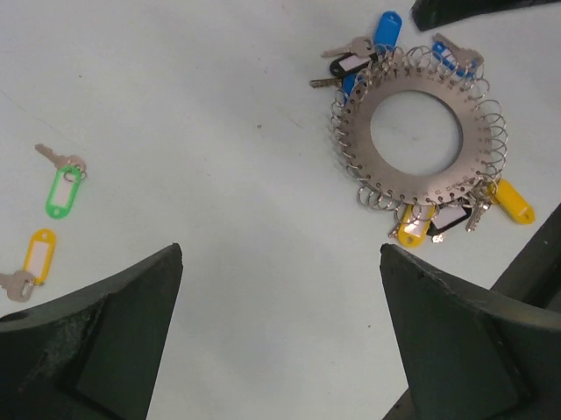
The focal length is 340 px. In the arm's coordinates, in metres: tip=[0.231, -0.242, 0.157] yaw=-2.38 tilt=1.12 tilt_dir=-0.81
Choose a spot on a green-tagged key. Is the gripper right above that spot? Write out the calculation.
Green-tagged key: at (63, 187)
Spot straight below the gripper: (281, 273)
Error right in the picture ≈ -0.196 m
Error up in the picture ≈ 0.077 m
Picture right, in the arm's axes = (cos(yaw), sin(yaw)) = (cos(-2.38), sin(-2.38)) = (-0.724, -0.690)
Picture up, in the arm's axes = (-sin(yaw), cos(yaw)) = (0.690, -0.724)
Move = error right × picture right + error up × picture up = -0.196 × (-0.724, -0.690) + 0.077 × (0.690, -0.724) = (0.195, 0.079) m
New position = tip + move = (0.231, -0.242) + (0.195, 0.079) = (0.426, -0.163) m
Length of the move = √(0.195² + 0.079²) = 0.210 m
Lined up (within 0.02 m)? 0.210 ≥ 0.02, so no
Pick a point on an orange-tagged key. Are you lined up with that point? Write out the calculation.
Orange-tagged key: at (35, 257)
Spot straight below the gripper: (281, 273)
Error right in the picture ≈ -0.213 m
Error up in the picture ≈ 0.014 m
Picture right, in the arm's axes = (cos(yaw), sin(yaw)) = (cos(-2.38), sin(-2.38)) = (-0.724, -0.690)
Picture up, in the arm's axes = (-sin(yaw), cos(yaw)) = (0.690, -0.724)
Move = error right × picture right + error up × picture up = -0.213 × (-0.724, -0.690) + 0.014 × (0.690, -0.724) = (0.164, 0.137) m
New position = tip + move = (0.231, -0.242) + (0.164, 0.137) = (0.395, -0.105) m
Length of the move = √(0.164² + 0.137²) = 0.214 m
Lined up (within 0.02 m)? 0.214 ≥ 0.02, so no
